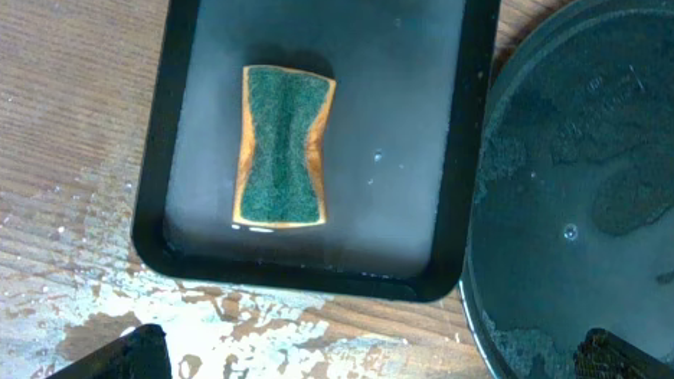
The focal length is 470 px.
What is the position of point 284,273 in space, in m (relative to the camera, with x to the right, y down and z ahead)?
(-0.033, 0.053, 0.299)

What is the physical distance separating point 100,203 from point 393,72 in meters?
0.199

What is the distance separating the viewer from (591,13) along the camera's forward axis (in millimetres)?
323

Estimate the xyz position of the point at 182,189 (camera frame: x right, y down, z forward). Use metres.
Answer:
(-0.093, 0.000, 0.292)

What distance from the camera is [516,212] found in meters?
0.323

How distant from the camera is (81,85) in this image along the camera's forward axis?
28.4 centimetres

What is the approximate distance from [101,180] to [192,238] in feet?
0.203

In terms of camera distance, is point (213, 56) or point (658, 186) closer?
point (213, 56)

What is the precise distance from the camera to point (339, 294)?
0.979 ft

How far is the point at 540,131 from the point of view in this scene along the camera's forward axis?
0.325 metres

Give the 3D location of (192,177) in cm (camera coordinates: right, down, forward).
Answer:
(-8.8, -0.7, 29.3)

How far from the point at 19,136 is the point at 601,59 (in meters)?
0.386

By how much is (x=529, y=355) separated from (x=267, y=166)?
228 mm

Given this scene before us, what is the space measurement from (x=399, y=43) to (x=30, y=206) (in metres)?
0.245

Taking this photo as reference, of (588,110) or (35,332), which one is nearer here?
(35,332)

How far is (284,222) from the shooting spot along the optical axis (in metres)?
0.275

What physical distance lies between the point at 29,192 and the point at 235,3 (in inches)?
6.44

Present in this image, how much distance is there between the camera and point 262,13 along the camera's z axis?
298mm

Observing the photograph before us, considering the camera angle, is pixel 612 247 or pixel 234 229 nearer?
pixel 234 229

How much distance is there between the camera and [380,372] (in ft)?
1.026

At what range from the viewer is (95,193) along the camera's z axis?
285 millimetres
